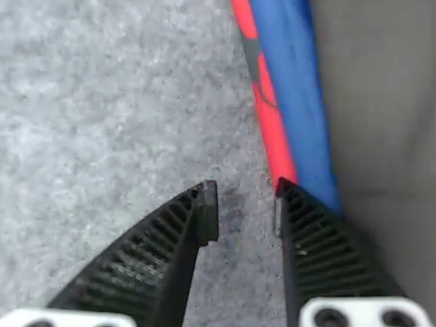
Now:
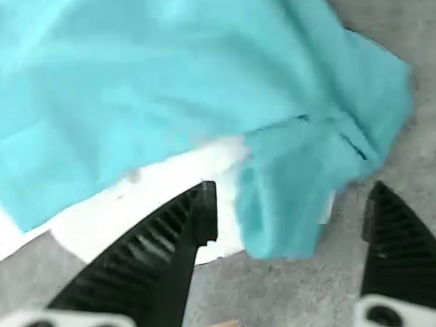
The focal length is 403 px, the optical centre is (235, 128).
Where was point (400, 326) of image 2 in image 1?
on the gripper
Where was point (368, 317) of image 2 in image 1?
on the gripper
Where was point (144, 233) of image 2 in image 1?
on the gripper
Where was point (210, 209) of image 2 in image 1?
on the gripper
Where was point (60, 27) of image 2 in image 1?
out of view
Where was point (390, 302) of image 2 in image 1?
on the gripper
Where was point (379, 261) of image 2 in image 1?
on the gripper
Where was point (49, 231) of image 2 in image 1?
out of view
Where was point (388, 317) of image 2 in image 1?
on the gripper
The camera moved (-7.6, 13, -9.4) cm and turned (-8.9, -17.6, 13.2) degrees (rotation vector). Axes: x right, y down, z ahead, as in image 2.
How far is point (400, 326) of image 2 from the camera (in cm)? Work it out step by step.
Match in image 1: it moves with the camera, so can't triangulate
Depth ≈ 7.2 cm
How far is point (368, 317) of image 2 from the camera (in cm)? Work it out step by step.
Match in image 1: it moves with the camera, so can't triangulate
Depth ≈ 7.4 cm
